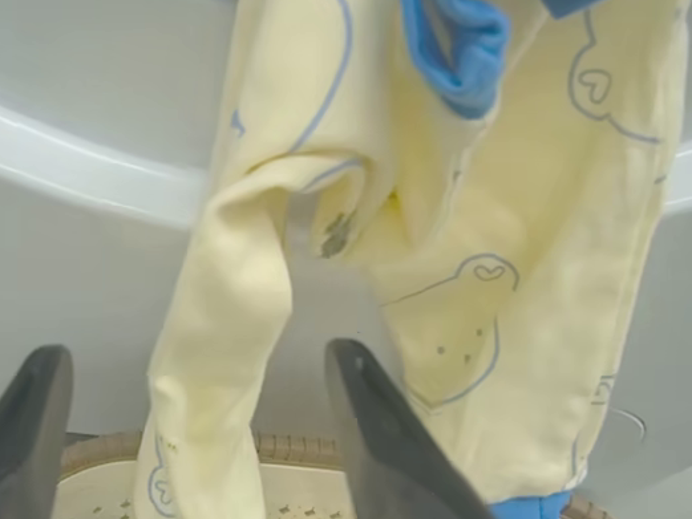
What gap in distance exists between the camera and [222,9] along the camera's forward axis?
0.164m

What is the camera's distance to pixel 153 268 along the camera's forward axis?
22.4 cm

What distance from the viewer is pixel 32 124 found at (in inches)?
6.95

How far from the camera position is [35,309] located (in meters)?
0.240
